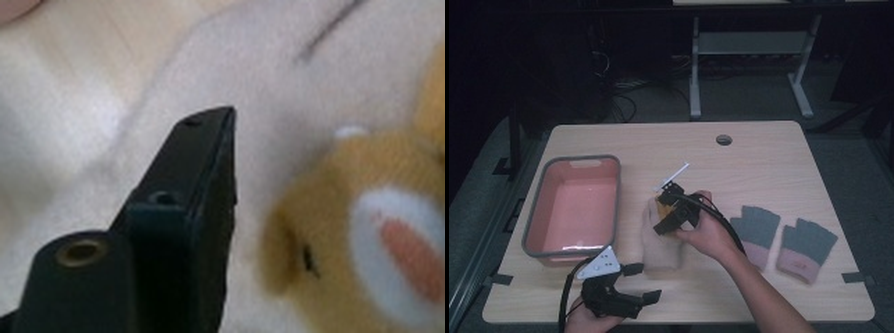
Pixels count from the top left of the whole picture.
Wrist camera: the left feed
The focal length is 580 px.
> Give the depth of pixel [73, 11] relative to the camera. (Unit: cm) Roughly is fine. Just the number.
19
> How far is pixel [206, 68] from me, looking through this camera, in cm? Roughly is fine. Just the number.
14
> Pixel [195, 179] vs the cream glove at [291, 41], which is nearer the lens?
pixel [195, 179]
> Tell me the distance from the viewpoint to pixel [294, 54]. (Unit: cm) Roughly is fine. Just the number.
13
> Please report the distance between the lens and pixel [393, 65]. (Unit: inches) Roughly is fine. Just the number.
4
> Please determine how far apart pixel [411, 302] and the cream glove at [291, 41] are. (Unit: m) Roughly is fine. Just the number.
0.07
